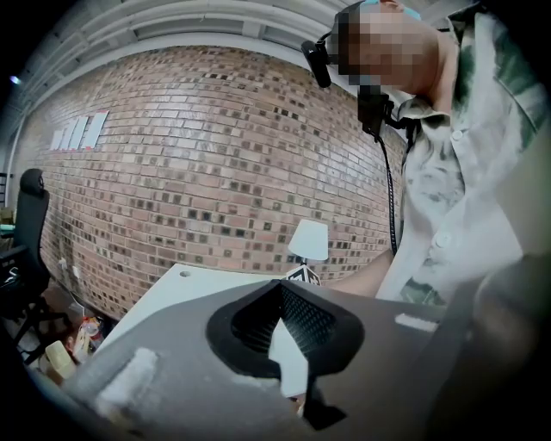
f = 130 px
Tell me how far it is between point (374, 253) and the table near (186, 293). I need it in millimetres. The segment joining point (374, 253) and the table near (186, 293) has a length of 1345 millimetres.
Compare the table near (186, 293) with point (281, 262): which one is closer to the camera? Of the table near (186, 293) and point (281, 262), the one in front from the camera's view is the table near (186, 293).
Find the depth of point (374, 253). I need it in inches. The distance between the lens and point (374, 253) is 38.6 inches.
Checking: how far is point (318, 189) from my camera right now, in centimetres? Seen from the camera, point (318, 189) lies at a depth of 77.1 centimetres.
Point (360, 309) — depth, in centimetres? In camera coordinates, point (360, 309) has a depth of 6.0 centimetres.
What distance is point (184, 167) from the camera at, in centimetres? The estimated depth of point (184, 167) from the camera is 55.8 centimetres.
